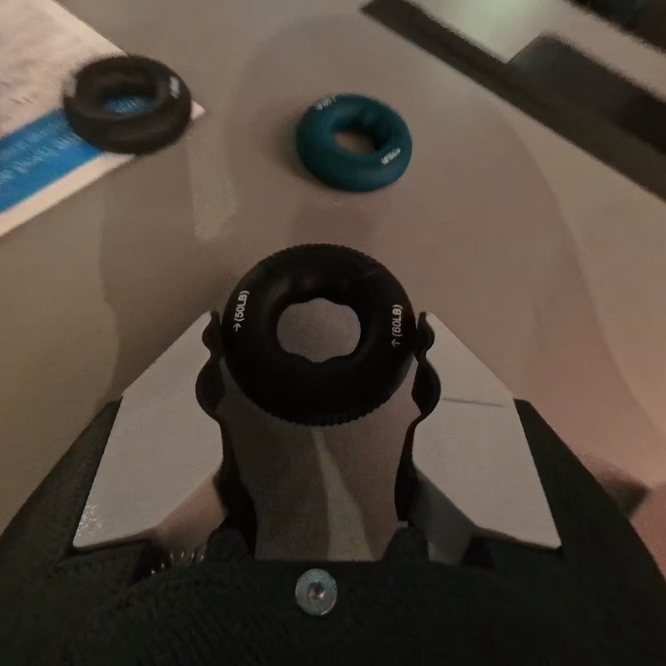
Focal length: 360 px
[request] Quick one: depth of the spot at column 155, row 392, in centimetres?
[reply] I'd estimate 9.0 centimetres.
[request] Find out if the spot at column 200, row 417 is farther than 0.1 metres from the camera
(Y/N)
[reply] N
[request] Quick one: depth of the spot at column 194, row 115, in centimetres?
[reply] About 24.4 centimetres.
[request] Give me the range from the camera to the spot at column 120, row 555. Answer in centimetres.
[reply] Around 5.6 centimetres.
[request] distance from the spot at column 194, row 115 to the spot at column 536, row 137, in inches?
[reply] About 10.0 inches apart.
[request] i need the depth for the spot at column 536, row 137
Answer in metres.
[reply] It's roughly 0.285 metres from the lens.
